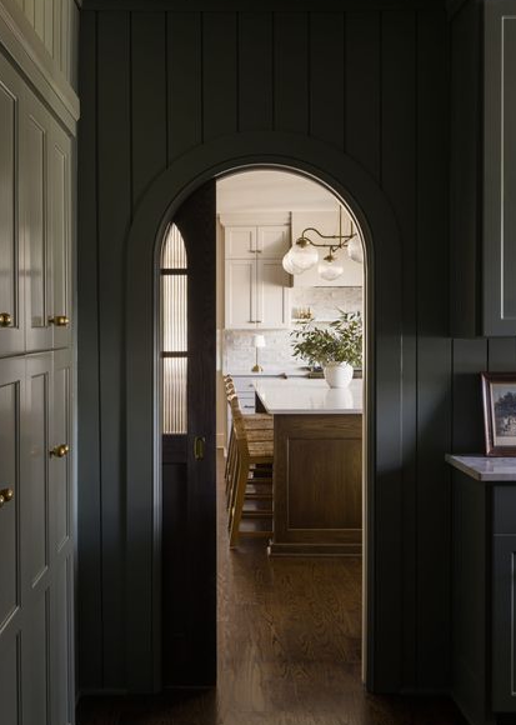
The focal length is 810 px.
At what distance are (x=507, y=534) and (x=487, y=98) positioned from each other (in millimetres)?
1525

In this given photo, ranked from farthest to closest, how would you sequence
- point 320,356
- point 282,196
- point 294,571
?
point 282,196, point 320,356, point 294,571

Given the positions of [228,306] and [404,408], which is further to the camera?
[228,306]

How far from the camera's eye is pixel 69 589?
2600 millimetres

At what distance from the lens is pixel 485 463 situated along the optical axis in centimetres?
298

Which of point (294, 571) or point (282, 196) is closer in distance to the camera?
point (294, 571)

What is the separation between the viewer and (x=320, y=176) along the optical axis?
10.4 feet

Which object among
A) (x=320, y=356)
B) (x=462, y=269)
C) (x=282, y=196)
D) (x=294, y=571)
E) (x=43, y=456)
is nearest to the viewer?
(x=43, y=456)

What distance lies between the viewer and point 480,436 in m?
3.21

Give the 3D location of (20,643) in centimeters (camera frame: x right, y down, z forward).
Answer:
(-59, 69, 199)

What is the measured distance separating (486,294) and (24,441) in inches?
66.2

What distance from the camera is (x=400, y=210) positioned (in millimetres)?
3177

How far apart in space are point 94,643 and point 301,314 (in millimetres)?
6677

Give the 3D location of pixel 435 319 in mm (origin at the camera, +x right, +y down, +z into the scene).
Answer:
(698, -170, 3182)

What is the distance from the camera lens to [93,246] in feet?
10.3

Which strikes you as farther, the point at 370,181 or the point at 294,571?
the point at 294,571

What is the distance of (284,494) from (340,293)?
4809 millimetres

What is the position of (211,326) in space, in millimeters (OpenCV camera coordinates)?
(-187, -144, 3259)

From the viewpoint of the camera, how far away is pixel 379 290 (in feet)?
10.4

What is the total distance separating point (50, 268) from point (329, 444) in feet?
10.3

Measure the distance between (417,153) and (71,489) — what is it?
6.01 ft

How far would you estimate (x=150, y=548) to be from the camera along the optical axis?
10.4ft

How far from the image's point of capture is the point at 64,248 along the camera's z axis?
8.38 ft
